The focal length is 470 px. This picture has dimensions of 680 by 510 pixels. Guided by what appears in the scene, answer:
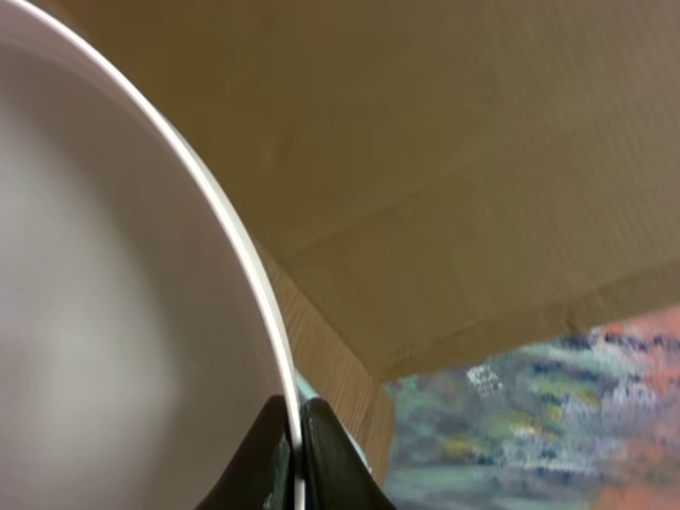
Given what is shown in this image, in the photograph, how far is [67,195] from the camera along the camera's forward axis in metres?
0.090

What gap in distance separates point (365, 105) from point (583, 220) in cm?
21.4

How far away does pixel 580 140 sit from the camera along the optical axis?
38.5cm

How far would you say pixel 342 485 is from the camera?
61 mm

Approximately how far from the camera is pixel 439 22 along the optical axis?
35.9 cm

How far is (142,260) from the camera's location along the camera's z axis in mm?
90

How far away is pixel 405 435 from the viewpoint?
0.638 meters

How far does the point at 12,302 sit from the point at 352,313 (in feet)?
1.491

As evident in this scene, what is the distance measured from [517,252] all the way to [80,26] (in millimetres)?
466

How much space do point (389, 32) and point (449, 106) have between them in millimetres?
77

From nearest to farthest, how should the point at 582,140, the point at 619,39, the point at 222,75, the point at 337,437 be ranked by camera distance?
1. the point at 337,437
2. the point at 619,39
3. the point at 582,140
4. the point at 222,75

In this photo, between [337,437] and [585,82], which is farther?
[585,82]

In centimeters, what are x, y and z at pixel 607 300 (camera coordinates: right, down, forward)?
(25.0, 4.3, 45.9)

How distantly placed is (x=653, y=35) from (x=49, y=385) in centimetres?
41.1

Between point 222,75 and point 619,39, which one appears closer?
point 619,39

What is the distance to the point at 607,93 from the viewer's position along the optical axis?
1.190 feet

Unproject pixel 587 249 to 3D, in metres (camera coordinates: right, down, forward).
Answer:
(0.219, -0.005, 0.434)

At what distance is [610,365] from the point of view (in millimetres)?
506

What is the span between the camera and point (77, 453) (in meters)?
0.102

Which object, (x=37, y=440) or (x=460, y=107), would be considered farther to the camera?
(x=460, y=107)

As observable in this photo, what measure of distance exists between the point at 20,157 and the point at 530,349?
0.517m

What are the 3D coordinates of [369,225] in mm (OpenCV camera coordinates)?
(28, -30, 469)

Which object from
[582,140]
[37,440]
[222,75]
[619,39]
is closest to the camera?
[37,440]
